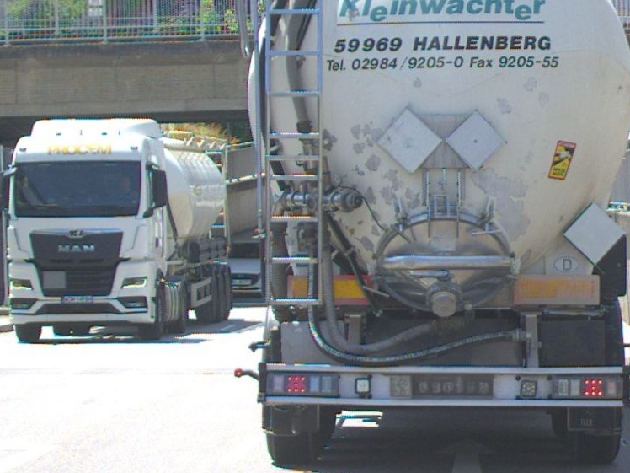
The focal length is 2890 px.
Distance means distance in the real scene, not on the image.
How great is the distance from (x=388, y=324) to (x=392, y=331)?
6.93ft

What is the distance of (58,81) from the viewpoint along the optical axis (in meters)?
74.0

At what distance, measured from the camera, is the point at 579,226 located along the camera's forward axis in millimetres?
18324

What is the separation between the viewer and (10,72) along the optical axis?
73922mm

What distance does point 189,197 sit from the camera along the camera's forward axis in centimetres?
5036

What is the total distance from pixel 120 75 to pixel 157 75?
927mm

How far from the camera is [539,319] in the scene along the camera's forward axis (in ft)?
67.9

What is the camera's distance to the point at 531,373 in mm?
17734

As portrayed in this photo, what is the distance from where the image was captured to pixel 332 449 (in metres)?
20.2

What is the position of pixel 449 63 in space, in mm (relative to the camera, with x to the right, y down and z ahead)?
(831, -1061, 17844)

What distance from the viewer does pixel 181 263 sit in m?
50.5

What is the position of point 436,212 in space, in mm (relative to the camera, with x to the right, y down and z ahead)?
(752, -153, 17873)

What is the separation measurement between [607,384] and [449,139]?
5.87ft

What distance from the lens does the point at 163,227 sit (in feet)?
164

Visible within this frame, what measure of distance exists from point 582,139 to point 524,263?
972 mm

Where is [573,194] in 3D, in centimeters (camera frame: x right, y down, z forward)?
(162, -26, 1810)

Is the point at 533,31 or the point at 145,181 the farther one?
the point at 145,181

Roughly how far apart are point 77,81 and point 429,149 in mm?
56758

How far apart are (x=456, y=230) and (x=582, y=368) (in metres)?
1.21
